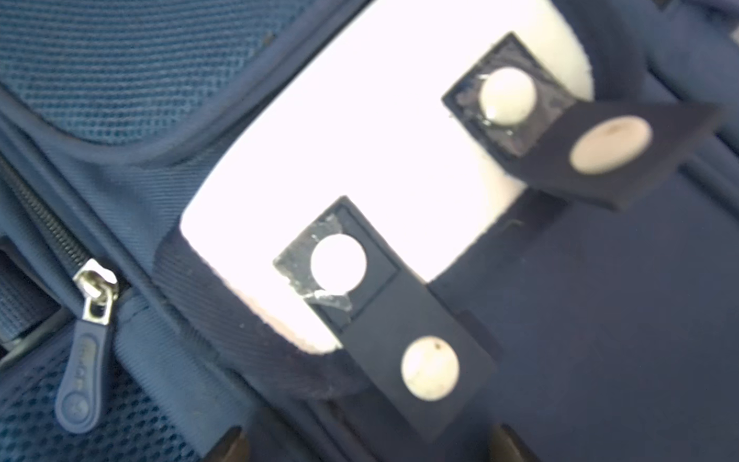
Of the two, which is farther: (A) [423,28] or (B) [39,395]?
(B) [39,395]

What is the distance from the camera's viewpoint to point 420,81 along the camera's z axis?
0.266 feet

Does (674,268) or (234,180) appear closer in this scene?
(234,180)

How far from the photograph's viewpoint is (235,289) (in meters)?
0.083

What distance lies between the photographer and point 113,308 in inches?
3.68

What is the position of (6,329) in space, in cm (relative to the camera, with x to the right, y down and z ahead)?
(-12.6, 3.2, 12.2)

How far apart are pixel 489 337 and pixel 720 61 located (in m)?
0.093

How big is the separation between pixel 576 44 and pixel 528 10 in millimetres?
14

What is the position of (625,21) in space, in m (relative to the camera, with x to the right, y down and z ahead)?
(0.062, -0.048, 0.084)

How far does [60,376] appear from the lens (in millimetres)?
104

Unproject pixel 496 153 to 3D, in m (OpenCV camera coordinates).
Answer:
(0.029, -0.017, 0.081)

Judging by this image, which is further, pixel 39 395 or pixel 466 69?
pixel 39 395

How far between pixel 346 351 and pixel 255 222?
35 millimetres

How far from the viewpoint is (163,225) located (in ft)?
0.291

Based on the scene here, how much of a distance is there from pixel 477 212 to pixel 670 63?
6.5 cm

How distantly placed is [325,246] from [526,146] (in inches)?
2.01

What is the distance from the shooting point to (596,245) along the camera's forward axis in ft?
0.321

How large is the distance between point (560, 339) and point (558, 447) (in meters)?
0.031

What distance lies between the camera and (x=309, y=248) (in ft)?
0.265

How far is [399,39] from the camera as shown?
8.0 centimetres

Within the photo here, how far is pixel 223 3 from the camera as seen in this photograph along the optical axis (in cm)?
7.8
